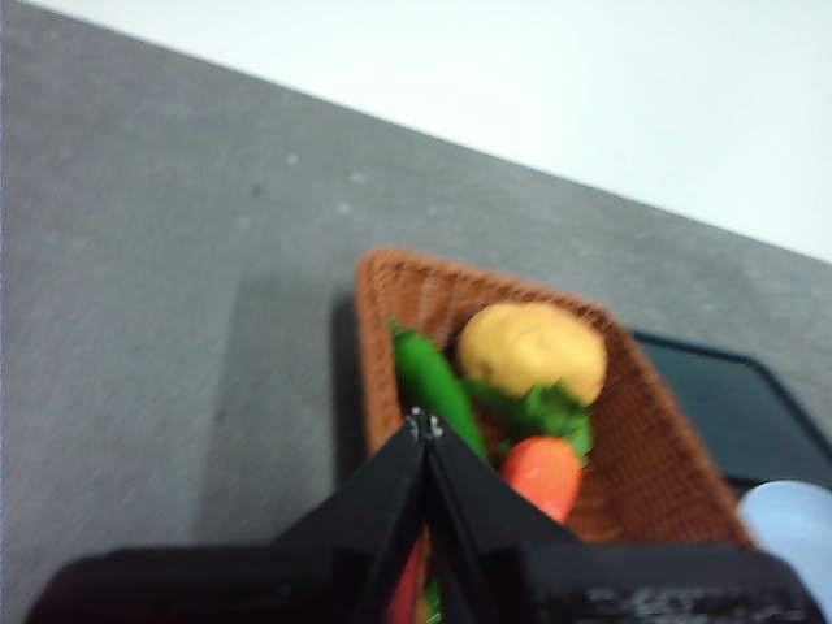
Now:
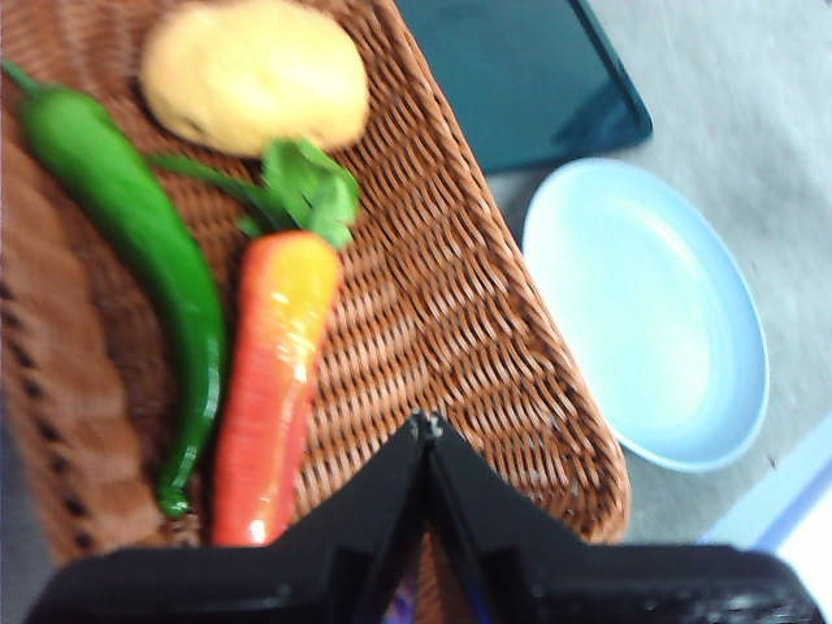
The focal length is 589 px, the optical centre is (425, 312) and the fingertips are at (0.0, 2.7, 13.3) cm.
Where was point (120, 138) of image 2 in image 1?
[442, 364]
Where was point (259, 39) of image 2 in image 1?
[541, 321]
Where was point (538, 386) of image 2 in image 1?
out of view
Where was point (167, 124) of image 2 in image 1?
[466, 370]
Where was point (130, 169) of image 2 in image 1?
[445, 380]
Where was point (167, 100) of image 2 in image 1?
[475, 351]
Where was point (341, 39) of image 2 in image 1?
[591, 334]
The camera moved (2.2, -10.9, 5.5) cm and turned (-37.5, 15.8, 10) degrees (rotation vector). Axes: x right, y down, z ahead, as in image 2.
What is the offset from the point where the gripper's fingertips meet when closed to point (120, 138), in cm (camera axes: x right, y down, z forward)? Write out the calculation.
In image 1: (442, 364)
Lens distortion: small
Without the rotation = (442, 364) rotated by (37.5, -15.8, -10) degrees = (229, -57)
Disparity in y = -57 - 138 = -195 px
Pixels from centre = -57 - 312 = -369 px
Depth = (focal length × move down - pixels from centre × move ahead) / disparity = (589 × (-10.9) - (-369) × 5.5) / (-195) = (-6420.1 - (-2029.5)) / (-195) = -4390.6 / (-195) = 22.5 cm
Right of the camera = (x - centre x) × depth / focal length = (120 - 425) × 22.5 / 589 = -11.7 cm
Down from the camera = (y - centre y) × depth / focal length = (138 - 312) × 22.5 / 589 = -6.6 cm
Offset = (right, down, depth) - fingertips = (-11.7, -6.6, 22.5) - (0.0, 2.7, 13.3) = (-11.7, -9.3, 9.2) cm
Between the fingers? no
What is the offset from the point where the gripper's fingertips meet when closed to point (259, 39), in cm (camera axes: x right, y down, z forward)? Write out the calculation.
In image 1: (541, 321)
Lens distortion: small
Without the rotation = (541, 321) rotated by (37.5, -15.8, -10) degrees = (339, -134)
Disparity in y = -134 - 39 = -173 px
Pixels from centre = -134 - 312 = -446 px
Depth = (focal length × move down - pixels from centre × move ahead) / disparity = (589 × (-10.9) - (-446) × 5.5) / (-173) = (-6420.1 - (-2453)) / (-173) = -3967.1 / (-173) = 22.9 cm
Right of the camera = (x - centre x) × depth / focal length = (259 - 425) × 22.9 / 589 = -6.5 cm
Down from the camera = (y - centre y) × depth / focal length = (39 - 312) × 22.9 / 589 = -10.6 cm
Offset = (right, down, depth) - fingertips = (-6.5, -10.6, 22.9) - (0.0, 2.7, 13.3) = (-6.5, -13.3, 9.6) cm
Between the fingers? no
